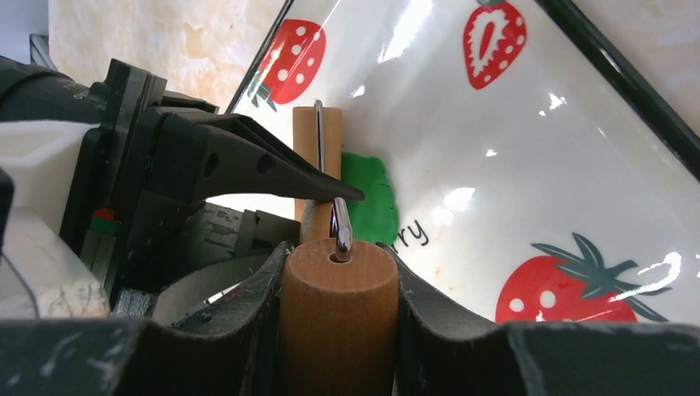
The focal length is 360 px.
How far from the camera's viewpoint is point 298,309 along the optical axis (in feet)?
0.29

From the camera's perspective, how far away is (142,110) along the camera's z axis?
0.09 m

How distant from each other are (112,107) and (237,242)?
77mm

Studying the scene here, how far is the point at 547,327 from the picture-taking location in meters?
0.03

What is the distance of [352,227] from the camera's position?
0.25 meters

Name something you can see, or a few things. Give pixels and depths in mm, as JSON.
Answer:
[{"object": "wooden cylinder", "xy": [337, 330], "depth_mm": 85}]

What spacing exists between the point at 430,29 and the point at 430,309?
15.7cm

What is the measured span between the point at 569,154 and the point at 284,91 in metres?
0.19

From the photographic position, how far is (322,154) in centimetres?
20.8

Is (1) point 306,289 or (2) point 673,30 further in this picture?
(2) point 673,30

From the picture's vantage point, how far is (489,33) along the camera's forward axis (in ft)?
0.56

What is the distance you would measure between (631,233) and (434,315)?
0.13 meters

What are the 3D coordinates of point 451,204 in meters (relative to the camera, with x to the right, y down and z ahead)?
(0.057, 0.002, 0.202)

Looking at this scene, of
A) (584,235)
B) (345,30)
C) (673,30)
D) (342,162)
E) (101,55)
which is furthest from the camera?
(101,55)

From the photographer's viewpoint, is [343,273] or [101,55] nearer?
[343,273]

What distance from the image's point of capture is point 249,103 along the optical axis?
0.936 feet

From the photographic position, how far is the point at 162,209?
0.394ft

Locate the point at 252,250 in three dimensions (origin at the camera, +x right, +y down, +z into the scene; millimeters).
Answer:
(-42, 22, 154)
